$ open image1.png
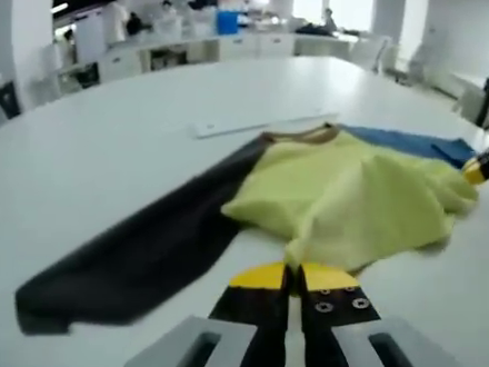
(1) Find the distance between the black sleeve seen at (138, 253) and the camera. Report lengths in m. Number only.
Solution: 0.211
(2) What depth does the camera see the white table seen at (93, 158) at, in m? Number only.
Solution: 0.352
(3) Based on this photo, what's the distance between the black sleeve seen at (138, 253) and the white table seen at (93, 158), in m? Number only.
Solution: 0.238
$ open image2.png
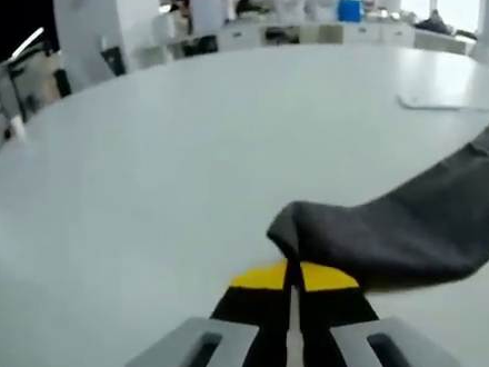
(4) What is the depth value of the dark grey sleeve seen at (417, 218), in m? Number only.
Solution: 0.159
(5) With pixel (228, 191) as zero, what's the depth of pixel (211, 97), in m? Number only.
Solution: 0.210
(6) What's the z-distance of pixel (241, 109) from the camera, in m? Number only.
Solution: 0.376
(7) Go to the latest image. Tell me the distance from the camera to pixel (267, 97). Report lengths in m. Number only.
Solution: 0.399
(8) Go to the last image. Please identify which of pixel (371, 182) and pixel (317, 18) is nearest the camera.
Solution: pixel (371, 182)
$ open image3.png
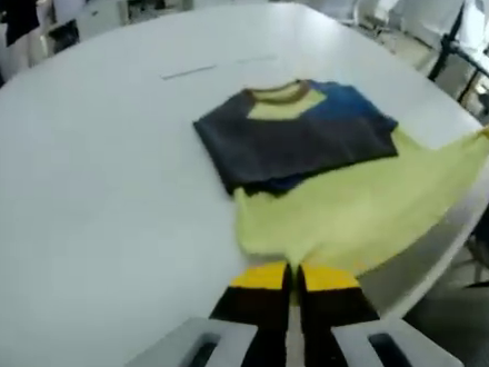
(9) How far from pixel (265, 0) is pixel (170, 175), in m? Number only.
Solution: 2.541
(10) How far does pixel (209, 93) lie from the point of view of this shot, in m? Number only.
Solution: 0.425
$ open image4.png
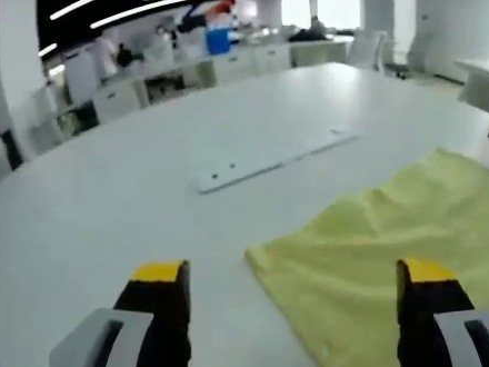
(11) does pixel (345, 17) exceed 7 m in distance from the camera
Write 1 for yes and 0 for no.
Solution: 0
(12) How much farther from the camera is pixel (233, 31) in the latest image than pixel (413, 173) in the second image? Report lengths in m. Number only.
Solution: 4.668
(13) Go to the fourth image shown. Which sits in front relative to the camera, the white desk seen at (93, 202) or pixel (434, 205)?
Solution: pixel (434, 205)
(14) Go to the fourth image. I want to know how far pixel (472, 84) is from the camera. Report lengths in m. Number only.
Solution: 1.106
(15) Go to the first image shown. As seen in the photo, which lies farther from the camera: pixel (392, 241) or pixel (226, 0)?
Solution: pixel (226, 0)
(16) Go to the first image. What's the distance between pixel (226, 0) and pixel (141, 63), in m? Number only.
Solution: 4.326
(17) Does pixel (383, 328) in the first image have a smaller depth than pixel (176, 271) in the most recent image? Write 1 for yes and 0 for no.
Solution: 1
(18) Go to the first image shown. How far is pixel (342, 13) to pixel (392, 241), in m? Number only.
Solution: 5.669
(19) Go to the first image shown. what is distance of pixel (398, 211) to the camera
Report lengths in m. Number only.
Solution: 0.189
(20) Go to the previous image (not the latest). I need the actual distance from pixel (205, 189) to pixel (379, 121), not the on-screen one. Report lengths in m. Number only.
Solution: 0.325
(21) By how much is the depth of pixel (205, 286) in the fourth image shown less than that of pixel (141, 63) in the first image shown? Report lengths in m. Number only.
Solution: 1.754
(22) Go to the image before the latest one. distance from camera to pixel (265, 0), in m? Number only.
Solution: 1.968
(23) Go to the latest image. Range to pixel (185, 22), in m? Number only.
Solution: 4.715
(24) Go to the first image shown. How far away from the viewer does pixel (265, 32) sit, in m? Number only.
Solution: 2.091
